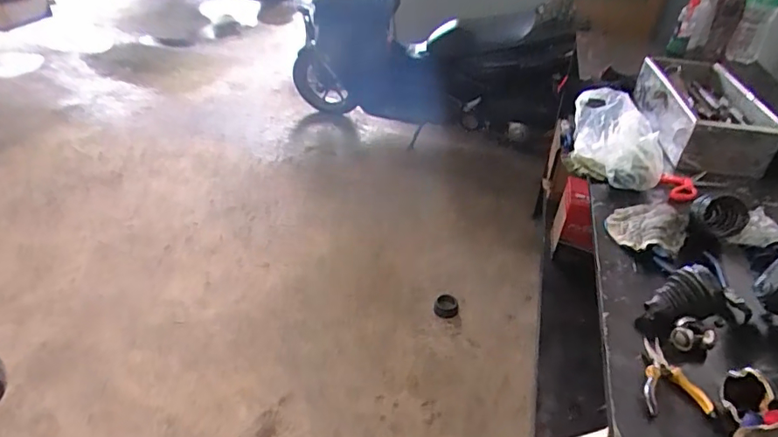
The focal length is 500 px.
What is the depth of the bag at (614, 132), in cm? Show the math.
Endpoints: (614, 89), (614, 187)
True size: about 24.4 cm
Size in the image = 187 - 89 = 98 px
Depth = focal length * true size / size in the image = 500 * 24.4 / 98 = 124.5 cm
